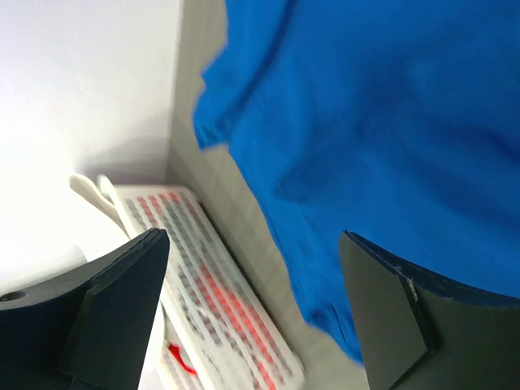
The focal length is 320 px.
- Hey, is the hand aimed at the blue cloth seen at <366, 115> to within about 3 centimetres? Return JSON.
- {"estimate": false}
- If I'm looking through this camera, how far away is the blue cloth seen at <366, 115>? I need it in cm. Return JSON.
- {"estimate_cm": 18.9}
